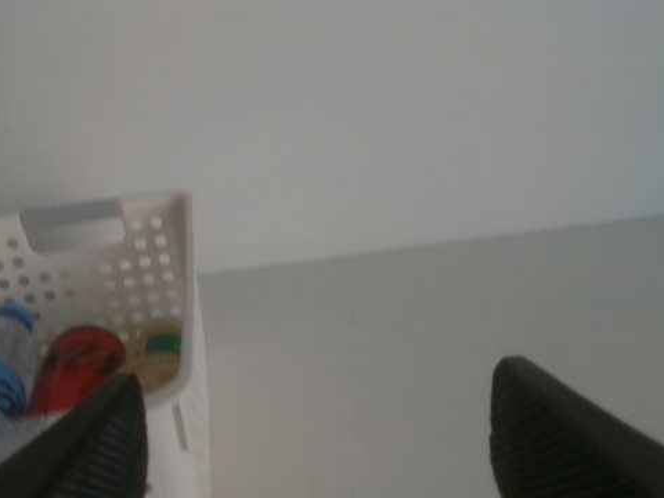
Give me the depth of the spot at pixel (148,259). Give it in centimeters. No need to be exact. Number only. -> 48
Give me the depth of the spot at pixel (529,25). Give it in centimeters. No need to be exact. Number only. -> 56
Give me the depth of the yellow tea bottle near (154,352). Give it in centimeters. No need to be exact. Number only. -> 44
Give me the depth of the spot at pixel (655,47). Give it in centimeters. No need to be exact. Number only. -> 58
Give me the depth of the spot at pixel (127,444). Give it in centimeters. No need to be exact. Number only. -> 11
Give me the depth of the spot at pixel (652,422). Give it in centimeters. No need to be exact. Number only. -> 42
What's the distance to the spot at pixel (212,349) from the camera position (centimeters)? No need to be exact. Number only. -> 55
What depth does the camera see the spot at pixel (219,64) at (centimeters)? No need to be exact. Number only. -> 54
